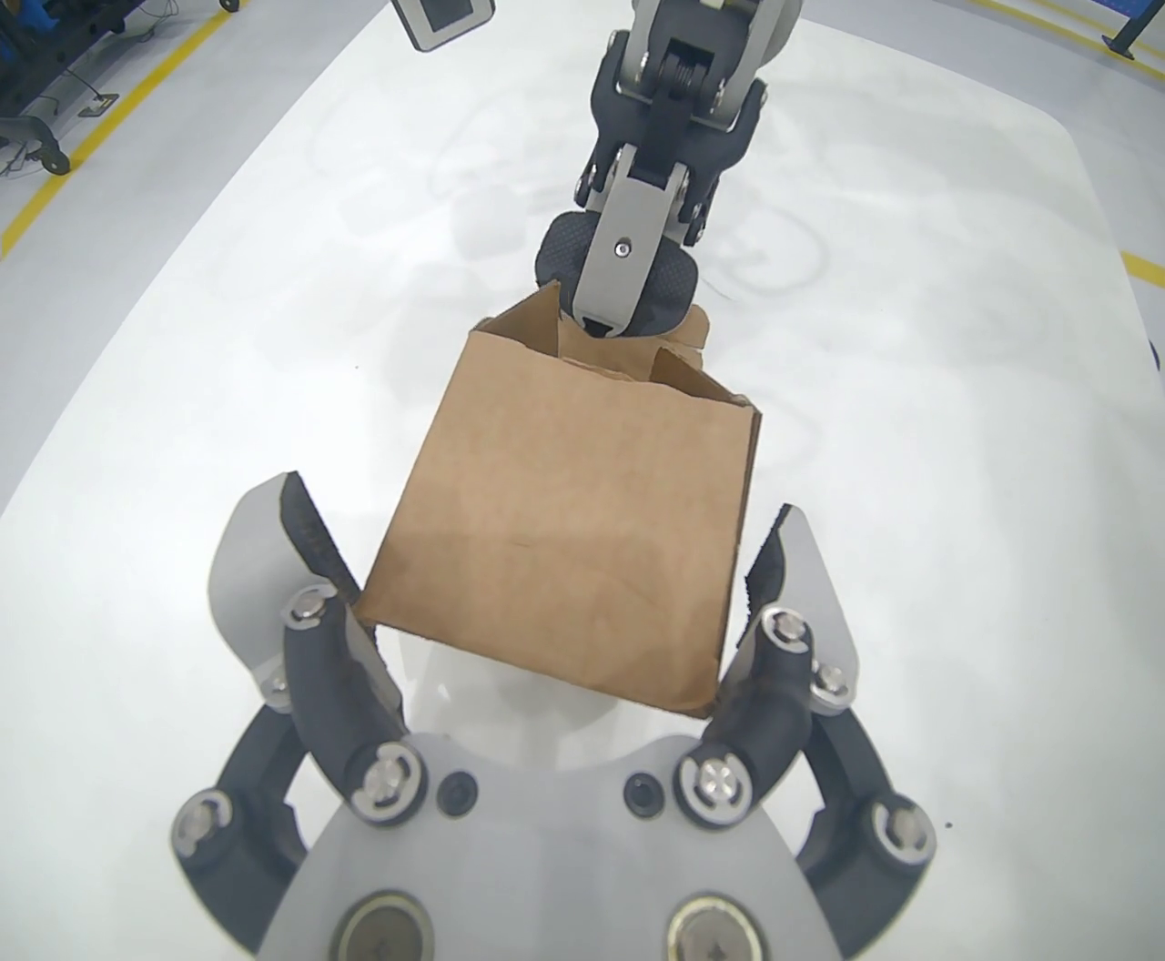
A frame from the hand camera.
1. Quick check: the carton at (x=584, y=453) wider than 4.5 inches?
Nope
